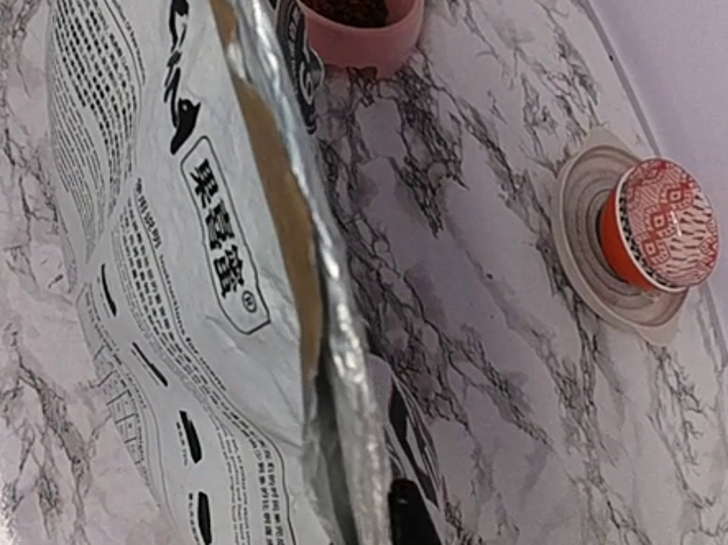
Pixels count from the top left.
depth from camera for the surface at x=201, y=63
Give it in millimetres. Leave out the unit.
108

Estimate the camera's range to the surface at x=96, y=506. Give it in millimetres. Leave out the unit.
307

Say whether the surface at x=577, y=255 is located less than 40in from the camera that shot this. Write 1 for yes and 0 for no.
1

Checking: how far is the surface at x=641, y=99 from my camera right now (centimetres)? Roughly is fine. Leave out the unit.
61

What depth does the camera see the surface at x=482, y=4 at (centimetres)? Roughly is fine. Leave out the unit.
55

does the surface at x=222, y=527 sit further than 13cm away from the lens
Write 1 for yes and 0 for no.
1

